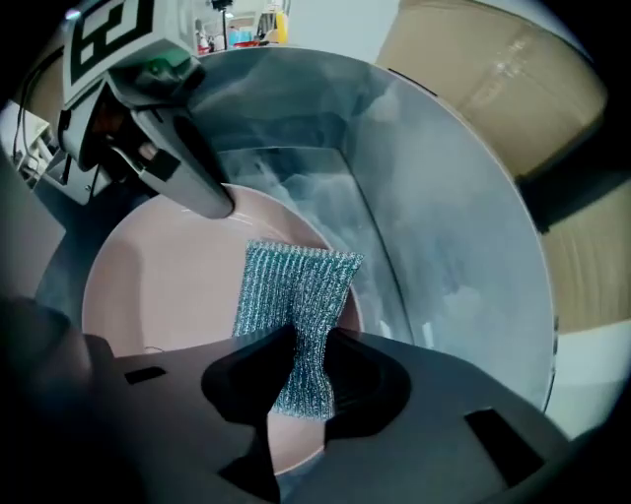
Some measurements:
Where in the image can you see the scrubber? Not visible? Then just say 'n/a'. Answer: <296, 282>
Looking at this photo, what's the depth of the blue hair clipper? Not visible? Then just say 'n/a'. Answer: n/a
Please verify whether the lens is less than 83 mm from the point at <226, 169>. Answer yes or no. Answer: No
